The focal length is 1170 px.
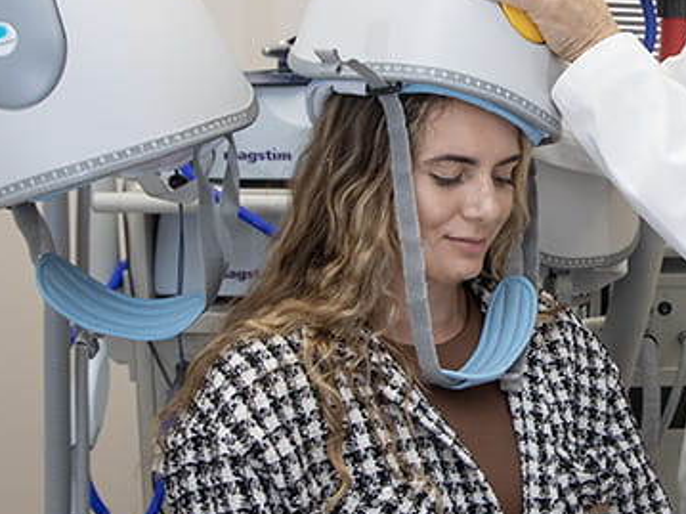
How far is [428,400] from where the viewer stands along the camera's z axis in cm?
110

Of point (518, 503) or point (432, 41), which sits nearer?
point (432, 41)

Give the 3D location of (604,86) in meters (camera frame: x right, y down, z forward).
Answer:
(0.22, -0.15, 0.99)

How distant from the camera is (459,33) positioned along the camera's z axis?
3.03 feet

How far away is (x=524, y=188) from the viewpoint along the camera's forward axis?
1143 mm

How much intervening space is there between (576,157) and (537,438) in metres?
0.34

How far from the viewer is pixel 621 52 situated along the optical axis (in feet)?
3.26

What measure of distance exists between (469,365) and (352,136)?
0.24m

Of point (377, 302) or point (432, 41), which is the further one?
point (377, 302)

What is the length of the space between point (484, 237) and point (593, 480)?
0.28 meters

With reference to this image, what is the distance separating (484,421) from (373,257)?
0.20m

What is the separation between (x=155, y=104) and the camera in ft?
2.71

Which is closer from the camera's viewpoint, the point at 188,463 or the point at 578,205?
the point at 188,463

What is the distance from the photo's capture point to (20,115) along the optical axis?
81cm

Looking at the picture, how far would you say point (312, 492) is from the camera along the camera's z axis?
99 cm

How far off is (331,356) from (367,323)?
7 centimetres

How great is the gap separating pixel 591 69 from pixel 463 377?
11.7 inches

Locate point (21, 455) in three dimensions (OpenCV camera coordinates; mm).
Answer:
(-725, 458, 2762)

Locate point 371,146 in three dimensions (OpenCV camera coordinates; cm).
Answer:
(3, -10, 111)

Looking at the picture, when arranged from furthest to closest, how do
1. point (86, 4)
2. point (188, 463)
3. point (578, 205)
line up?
point (578, 205) > point (188, 463) > point (86, 4)

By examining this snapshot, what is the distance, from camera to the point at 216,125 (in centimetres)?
87

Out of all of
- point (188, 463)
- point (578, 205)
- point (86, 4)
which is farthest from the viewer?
point (578, 205)

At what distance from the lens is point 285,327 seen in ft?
3.52
